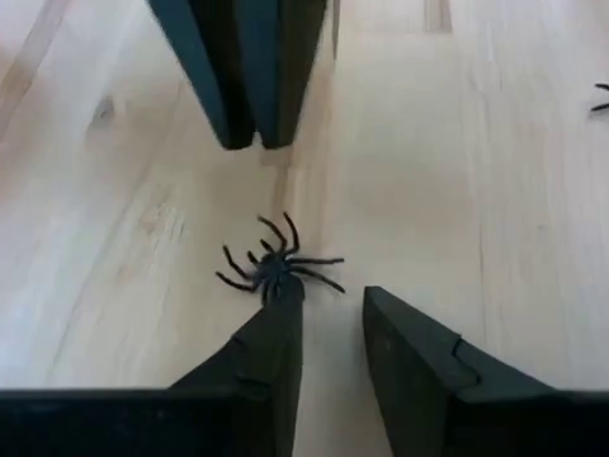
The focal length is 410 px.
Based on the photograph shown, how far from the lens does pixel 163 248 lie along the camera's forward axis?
122 millimetres

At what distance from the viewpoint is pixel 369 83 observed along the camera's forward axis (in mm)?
146

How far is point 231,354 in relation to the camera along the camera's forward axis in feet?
0.221

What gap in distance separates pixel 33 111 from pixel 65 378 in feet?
0.329

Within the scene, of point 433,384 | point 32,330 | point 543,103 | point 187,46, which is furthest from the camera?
point 543,103

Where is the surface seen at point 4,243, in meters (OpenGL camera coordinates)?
(-0.094, -0.005, -0.125)

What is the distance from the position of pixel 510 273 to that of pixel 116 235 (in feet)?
0.378

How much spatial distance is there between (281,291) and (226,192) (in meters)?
0.037

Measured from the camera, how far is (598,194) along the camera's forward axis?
4.81 inches

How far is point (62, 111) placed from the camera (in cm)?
14.8

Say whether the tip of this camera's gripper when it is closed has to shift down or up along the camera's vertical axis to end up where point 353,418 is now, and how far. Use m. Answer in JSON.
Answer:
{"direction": "down", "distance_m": 0.026}

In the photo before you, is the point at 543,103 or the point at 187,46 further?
the point at 543,103

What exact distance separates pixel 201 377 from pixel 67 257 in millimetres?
84

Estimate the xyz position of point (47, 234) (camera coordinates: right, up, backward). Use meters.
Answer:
(-0.080, -0.002, -0.126)

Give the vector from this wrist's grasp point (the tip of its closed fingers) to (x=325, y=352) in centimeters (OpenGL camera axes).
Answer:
(-0.3, -1.2, 0.3)

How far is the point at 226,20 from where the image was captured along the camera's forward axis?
9.6 cm

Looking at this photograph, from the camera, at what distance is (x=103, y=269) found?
0.393ft

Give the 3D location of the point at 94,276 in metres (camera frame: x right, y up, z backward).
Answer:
(-0.062, -0.014, -0.119)

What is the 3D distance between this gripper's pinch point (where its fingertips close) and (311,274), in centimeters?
1.1

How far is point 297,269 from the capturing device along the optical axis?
116mm

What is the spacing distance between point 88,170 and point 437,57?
0.421 feet

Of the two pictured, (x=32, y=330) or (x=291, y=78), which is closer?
(x=291, y=78)

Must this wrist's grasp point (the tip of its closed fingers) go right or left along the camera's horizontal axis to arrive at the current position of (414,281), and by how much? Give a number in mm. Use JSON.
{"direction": "right", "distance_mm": 22}

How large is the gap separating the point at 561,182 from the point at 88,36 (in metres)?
0.183

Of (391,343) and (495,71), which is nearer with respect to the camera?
(391,343)

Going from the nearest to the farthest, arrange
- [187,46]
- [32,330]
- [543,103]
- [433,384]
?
[433,384], [187,46], [32,330], [543,103]

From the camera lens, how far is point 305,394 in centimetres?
10.2
